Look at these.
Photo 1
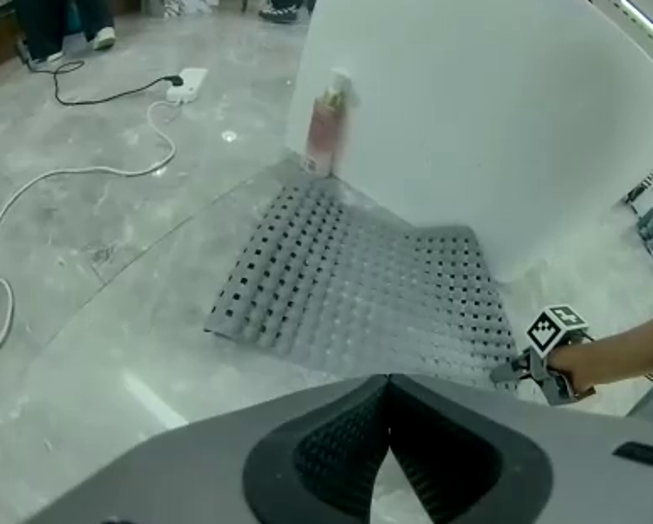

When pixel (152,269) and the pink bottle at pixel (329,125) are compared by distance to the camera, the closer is pixel (152,269).
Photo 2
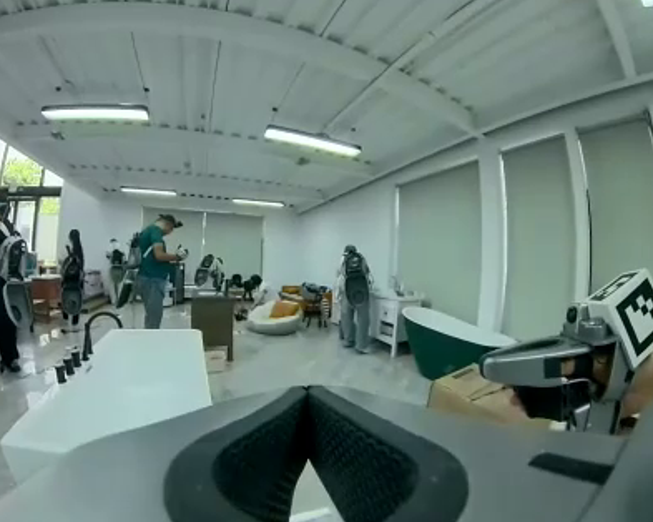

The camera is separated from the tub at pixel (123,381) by 35.9in.
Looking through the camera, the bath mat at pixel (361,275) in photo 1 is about 19.4in away.
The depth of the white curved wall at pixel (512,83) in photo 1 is 11.2in.
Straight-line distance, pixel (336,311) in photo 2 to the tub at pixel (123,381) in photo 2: 176.6in.
